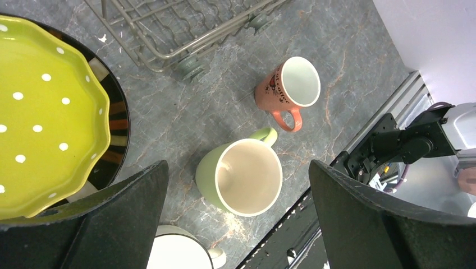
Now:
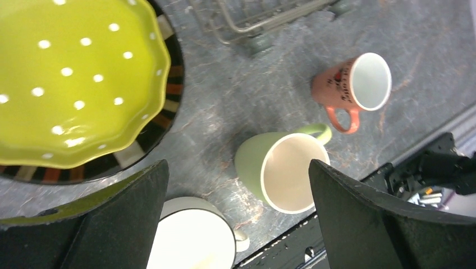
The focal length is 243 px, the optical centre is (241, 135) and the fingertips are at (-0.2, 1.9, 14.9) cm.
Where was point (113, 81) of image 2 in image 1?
[54, 129]
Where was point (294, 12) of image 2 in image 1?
[216, 32]
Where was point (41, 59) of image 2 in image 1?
out of view
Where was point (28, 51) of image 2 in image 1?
out of view
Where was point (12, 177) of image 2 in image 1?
out of view
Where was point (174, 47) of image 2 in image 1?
[112, 86]
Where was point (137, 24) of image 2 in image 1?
[71, 71]
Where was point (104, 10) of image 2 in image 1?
[33, 63]
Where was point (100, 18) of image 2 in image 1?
[30, 71]
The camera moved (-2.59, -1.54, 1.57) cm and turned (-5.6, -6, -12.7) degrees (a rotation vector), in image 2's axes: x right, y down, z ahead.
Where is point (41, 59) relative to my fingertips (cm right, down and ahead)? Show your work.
In image 1: out of view, so can't triangulate
Estimated depth ~ 21.8 cm
Right of the camera ~ -18.2 cm
Down from the camera ~ -6.9 cm
Offset = (right, down, depth) - fingertips = (-18.2, -6.9, 21.8) - (-0.2, 1.9, 14.9) = (-18.0, -8.8, 6.9) cm
Between the fingers? no
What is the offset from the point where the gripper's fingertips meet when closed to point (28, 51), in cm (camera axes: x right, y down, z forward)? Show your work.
In image 1: out of view, so can't triangulate
Estimated depth ~ 21.4 cm
Right of the camera ~ -19.0 cm
Down from the camera ~ -7.5 cm
Offset = (right, down, depth) - fingertips = (-19.0, -7.5, 21.4) - (-0.2, 1.9, 14.9) = (-18.8, -9.4, 6.5) cm
Between the fingers? no
